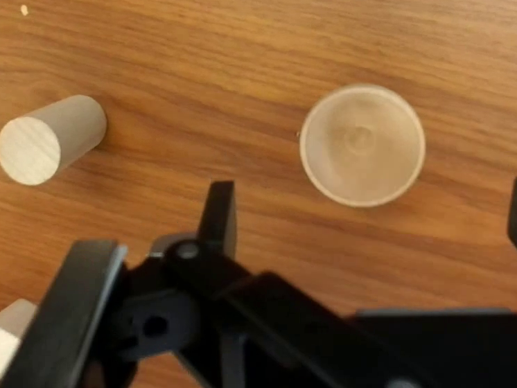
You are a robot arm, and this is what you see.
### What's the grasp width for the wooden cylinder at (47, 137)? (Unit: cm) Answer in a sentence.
The wooden cylinder at (47, 137) is roughly 3 cm across.

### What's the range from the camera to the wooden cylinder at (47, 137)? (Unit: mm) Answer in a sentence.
From the viewpoint of this photo, the wooden cylinder at (47, 137) is 233 mm away.

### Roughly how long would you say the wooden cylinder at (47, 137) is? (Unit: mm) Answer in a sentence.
The longest visible dimension of the wooden cylinder at (47, 137) is 62 mm.

